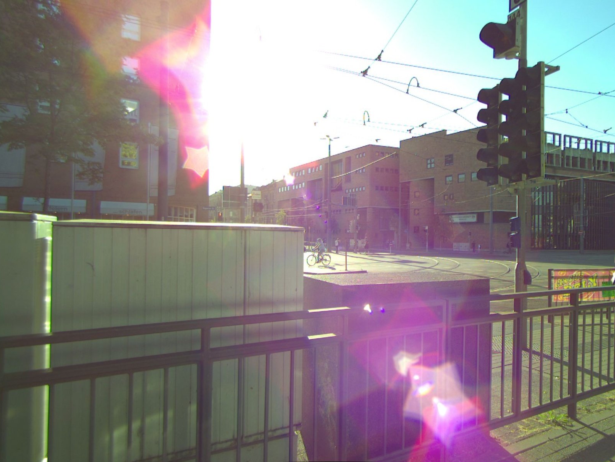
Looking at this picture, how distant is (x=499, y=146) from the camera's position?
497 cm

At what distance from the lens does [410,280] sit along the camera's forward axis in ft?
44.5

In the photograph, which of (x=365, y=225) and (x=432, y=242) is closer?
(x=432, y=242)

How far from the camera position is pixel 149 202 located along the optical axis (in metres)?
26.5

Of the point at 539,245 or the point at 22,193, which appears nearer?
the point at 22,193

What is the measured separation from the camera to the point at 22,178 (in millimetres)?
23746

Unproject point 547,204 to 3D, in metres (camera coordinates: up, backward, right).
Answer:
(4.34, -62.18, 41.19)

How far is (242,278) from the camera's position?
1377 cm

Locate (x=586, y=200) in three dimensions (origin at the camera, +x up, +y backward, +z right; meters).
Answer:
(5.15, -62.59, 48.46)

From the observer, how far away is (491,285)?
12031 mm

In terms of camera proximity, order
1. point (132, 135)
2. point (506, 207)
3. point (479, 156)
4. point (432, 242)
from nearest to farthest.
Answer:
point (479, 156)
point (132, 135)
point (506, 207)
point (432, 242)

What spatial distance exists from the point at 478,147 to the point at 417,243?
2758 inches

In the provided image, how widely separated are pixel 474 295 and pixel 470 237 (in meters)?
58.0

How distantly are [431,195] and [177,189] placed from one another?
55831 mm

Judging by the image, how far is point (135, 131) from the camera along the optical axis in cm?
1365

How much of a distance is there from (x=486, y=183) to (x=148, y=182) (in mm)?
20670

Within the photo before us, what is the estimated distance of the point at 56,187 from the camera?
24426mm

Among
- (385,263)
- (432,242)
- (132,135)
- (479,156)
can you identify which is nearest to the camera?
(479,156)

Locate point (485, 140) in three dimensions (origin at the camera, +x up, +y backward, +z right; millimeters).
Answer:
(1215, -5149, 2490)

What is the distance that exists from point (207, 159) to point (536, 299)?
79.5ft

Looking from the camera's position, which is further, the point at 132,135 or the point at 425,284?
the point at 132,135

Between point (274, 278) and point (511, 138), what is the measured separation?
10350mm

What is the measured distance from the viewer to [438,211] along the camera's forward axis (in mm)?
61381
